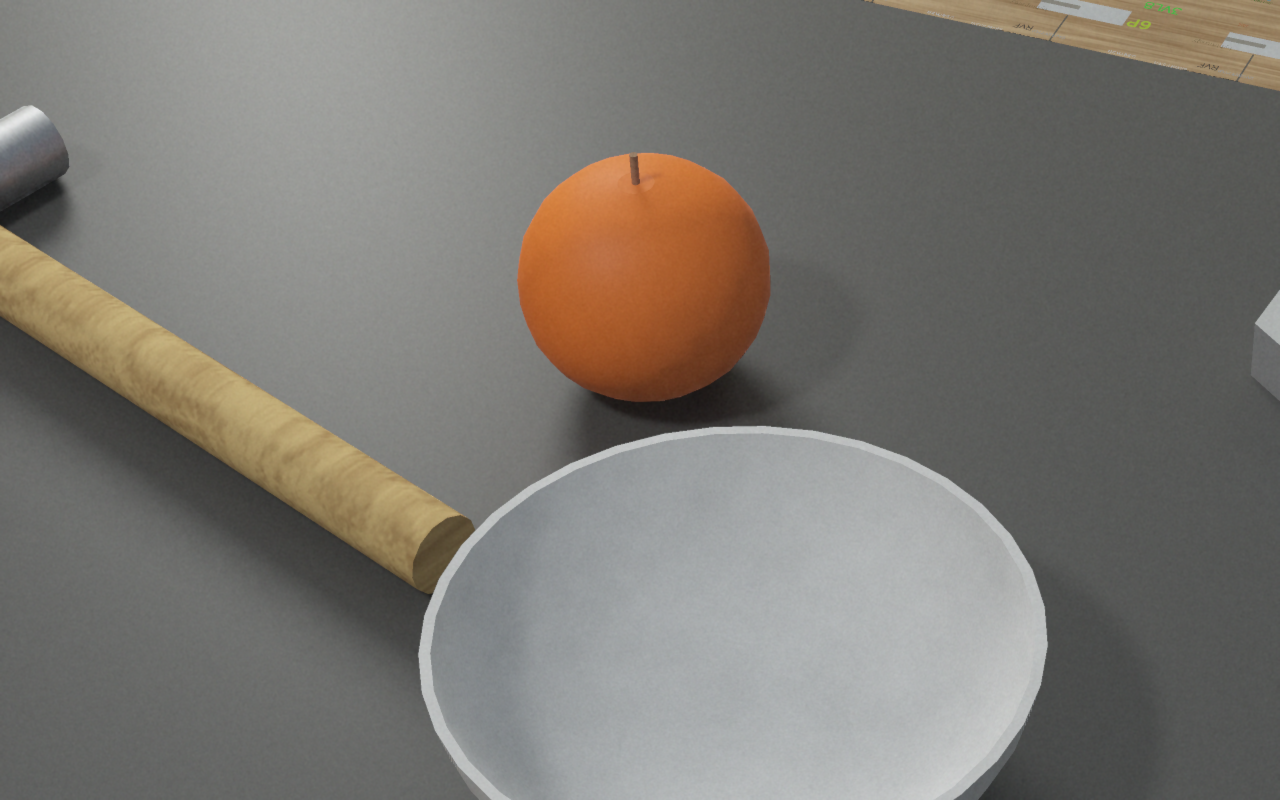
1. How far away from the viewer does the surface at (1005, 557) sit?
Measured from the camera, the surface at (1005, 557) is 0.760 metres away.
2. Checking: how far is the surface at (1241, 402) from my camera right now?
The image puts the surface at (1241, 402) at a depth of 0.874 metres.
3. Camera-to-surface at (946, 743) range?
The surface at (946, 743) is at a depth of 0.759 metres.
